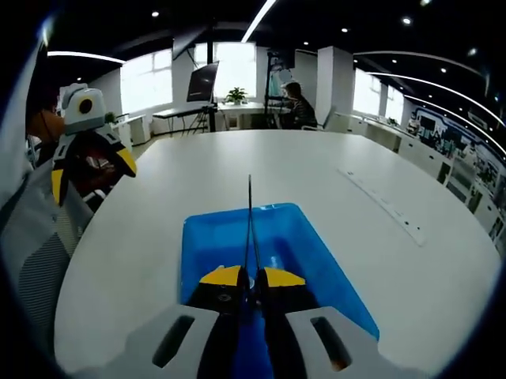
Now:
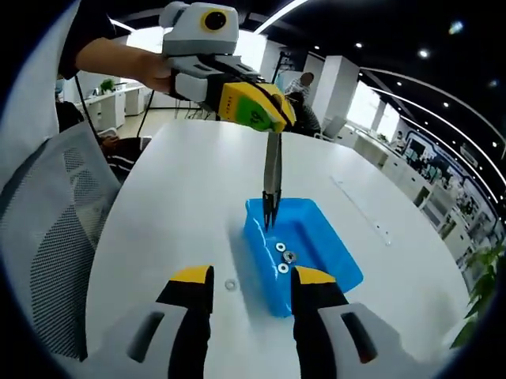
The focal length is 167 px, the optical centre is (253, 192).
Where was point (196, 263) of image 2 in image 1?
[139, 300]
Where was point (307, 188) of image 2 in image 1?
[305, 188]
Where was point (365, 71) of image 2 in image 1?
[359, 57]
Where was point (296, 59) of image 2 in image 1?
[286, 58]
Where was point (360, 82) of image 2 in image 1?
[357, 69]
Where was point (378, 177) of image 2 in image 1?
[395, 160]
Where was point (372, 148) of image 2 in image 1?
[384, 133]
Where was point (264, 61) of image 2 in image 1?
[258, 67]
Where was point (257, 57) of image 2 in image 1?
[249, 65]
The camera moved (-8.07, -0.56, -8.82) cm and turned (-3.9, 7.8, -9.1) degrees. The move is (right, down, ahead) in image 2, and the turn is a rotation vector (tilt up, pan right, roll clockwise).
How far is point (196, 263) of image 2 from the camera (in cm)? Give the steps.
Same point in image 1: (139, 300)
Lens distortion: too large to triangulate
Estimated depth ≈ 19.6 cm
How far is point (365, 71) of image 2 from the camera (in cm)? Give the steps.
Same point in image 1: (359, 57)
Lens distortion: too large to triangulate
Estimated depth ≈ 300.8 cm
